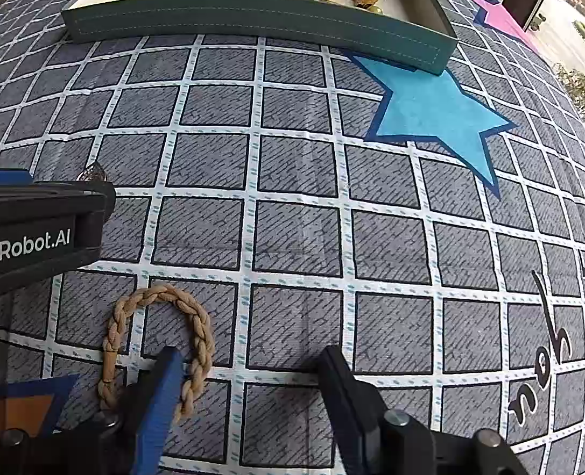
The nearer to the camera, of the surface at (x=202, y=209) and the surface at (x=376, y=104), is the surface at (x=202, y=209).
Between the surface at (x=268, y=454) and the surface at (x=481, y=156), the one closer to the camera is the surface at (x=268, y=454).
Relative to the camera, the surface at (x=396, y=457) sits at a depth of 6.1 cm.
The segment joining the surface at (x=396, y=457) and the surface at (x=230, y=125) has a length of 15.8 cm.
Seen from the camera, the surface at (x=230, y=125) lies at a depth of 16.3 cm.
